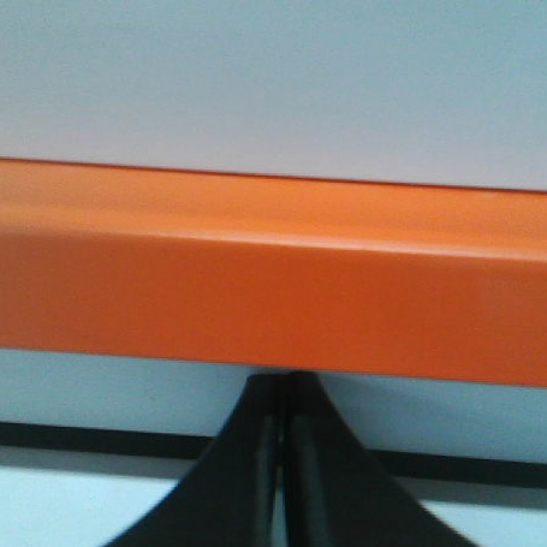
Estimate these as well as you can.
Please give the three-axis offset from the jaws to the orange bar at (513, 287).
3.1 centimeters to the right, 4.0 centimeters up, 2.6 centimeters back
